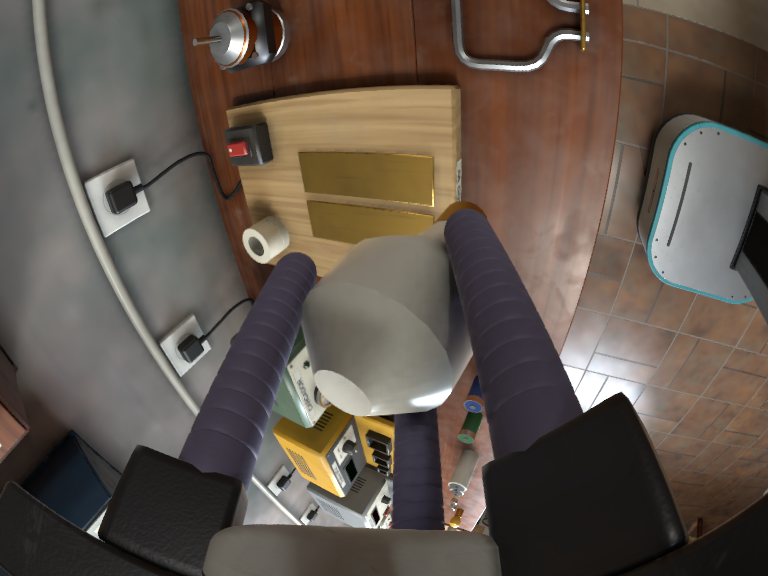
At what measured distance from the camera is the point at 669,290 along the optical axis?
99.6 centimetres

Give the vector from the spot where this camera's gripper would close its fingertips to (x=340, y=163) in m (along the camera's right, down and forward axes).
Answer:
(-0.049, -0.128, 0.199)

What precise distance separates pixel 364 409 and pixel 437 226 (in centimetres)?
8.6

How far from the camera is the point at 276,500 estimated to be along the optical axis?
2.736 feet

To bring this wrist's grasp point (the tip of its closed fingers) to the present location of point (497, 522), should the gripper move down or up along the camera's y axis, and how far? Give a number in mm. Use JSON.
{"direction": "down", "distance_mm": 34}

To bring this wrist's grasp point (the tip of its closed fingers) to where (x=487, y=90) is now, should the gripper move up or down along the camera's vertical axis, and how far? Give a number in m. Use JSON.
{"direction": "up", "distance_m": 0.170}

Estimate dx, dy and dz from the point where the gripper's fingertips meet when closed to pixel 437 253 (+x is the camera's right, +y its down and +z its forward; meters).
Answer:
(0.013, -0.009, -0.037)

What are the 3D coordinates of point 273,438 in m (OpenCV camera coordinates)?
(-0.291, 0.397, 0.813)

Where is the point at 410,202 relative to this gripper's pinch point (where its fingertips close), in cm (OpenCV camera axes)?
(2.3, -8.2, 18.9)

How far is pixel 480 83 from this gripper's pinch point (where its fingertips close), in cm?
22.4

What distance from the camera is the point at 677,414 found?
122.5 centimetres

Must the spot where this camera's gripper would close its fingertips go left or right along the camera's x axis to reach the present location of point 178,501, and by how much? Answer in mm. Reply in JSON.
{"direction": "left", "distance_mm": 41}

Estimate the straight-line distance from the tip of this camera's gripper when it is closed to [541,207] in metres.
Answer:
0.222

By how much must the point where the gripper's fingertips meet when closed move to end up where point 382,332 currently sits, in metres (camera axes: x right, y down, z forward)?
(-0.004, 0.014, -0.052)

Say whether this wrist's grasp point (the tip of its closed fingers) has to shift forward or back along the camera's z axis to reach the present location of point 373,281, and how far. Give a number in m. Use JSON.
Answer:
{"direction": "back", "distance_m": 0.048}

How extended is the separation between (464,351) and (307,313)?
50 mm

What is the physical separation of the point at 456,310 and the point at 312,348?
44 mm

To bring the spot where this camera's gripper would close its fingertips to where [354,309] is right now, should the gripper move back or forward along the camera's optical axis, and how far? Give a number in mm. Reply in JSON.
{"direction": "back", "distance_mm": 50}

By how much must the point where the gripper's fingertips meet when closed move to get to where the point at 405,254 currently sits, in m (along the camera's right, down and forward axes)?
(0.003, -0.008, -0.040)

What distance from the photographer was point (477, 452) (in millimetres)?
575
